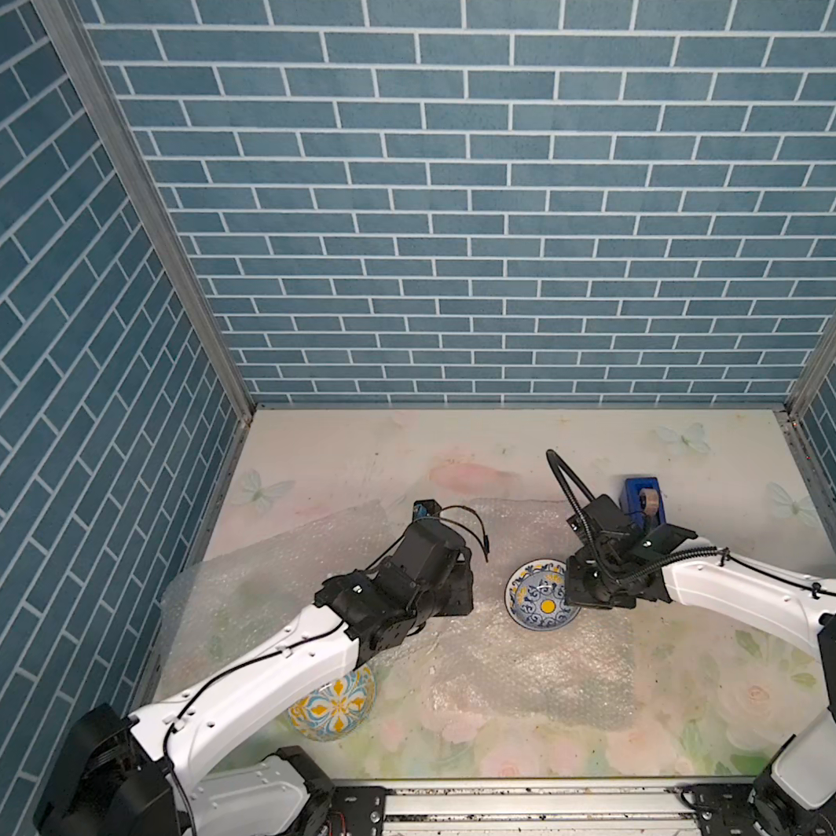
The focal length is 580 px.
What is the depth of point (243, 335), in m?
1.12
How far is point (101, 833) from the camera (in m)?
0.40
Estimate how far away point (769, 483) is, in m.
1.12
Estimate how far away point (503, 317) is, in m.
1.10
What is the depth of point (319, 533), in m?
1.03
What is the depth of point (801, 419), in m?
1.27
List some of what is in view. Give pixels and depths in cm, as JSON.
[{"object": "clear bubble wrap sheet", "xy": [248, 573], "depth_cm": 98.1}, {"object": "blue tape dispenser", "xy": [633, 486], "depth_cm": 102.5}]
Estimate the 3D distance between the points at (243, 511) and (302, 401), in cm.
30.3
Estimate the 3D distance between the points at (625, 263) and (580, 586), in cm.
56.9
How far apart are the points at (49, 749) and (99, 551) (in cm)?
25.0
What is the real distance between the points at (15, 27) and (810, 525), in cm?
135.9
